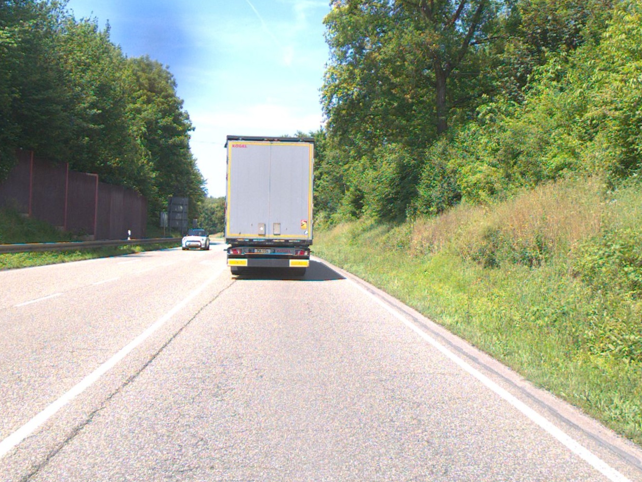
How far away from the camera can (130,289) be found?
20114 mm

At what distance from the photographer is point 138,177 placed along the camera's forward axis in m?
67.3

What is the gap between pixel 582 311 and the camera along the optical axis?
41.6 ft

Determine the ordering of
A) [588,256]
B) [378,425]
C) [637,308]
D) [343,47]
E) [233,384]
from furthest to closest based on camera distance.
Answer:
1. [343,47]
2. [588,256]
3. [637,308]
4. [233,384]
5. [378,425]

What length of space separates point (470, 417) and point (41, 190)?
1620 inches

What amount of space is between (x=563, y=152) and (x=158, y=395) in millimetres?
17158

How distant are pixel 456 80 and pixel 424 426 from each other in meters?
38.0

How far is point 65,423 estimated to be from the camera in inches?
253

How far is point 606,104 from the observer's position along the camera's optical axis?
1940cm

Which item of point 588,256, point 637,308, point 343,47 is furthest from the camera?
point 343,47

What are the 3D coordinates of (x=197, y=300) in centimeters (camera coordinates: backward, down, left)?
(-1732, 117, 256)

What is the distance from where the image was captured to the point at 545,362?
919 centimetres

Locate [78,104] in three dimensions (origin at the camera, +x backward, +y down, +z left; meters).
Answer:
(-46.90, -7.29, 13.65)

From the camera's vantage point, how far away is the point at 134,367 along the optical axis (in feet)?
29.6

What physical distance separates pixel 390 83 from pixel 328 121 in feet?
31.7

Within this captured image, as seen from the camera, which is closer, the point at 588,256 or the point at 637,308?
the point at 637,308

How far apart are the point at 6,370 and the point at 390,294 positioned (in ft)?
39.5

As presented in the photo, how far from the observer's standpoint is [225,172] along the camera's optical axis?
76.8 feet

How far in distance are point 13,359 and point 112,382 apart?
6.42 feet

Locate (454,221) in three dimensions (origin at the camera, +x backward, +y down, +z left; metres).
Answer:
(-27.28, -0.60, -4.32)

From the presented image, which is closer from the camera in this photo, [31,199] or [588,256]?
[588,256]

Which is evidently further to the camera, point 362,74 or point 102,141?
point 102,141

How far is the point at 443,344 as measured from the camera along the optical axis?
11388 millimetres
